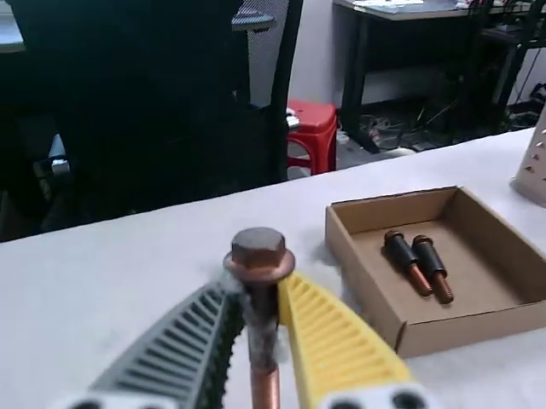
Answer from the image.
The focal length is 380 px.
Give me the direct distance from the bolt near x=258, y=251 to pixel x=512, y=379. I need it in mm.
approximately 255 millimetres
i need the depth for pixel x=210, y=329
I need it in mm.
approximately 93 millimetres
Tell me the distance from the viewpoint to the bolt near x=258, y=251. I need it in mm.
approximately 116 millimetres
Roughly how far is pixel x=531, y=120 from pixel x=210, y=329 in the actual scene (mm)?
approximately 2871 millimetres
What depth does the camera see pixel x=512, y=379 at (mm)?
approximately 270 millimetres
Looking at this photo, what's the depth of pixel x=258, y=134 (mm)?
approximately 805 millimetres
